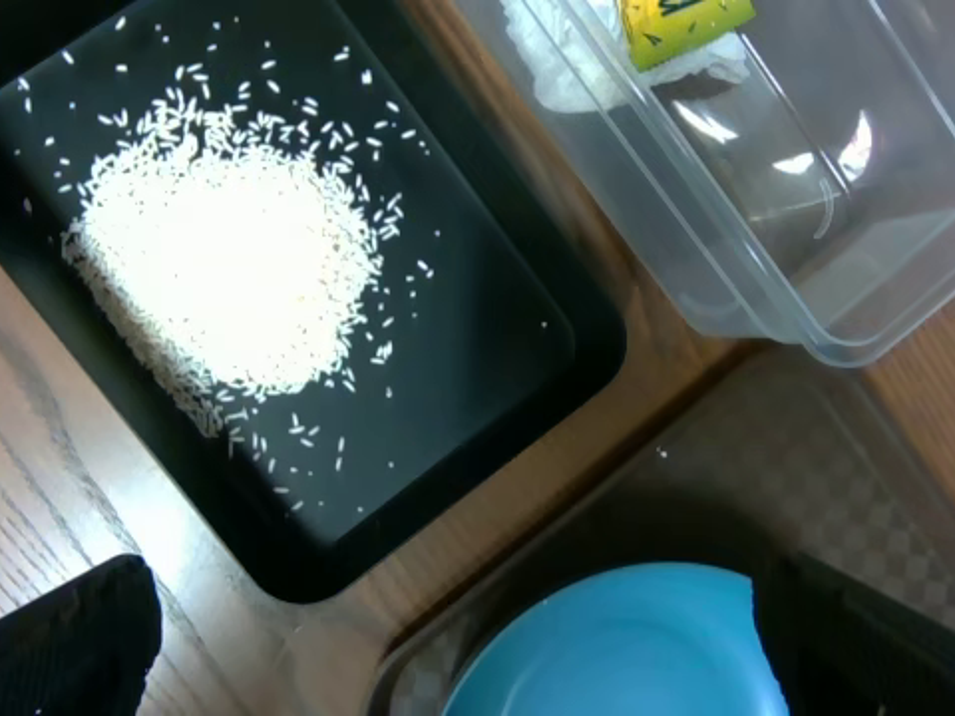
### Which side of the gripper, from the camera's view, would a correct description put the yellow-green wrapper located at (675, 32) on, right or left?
right

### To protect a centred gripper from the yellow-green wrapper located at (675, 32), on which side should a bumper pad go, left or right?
right

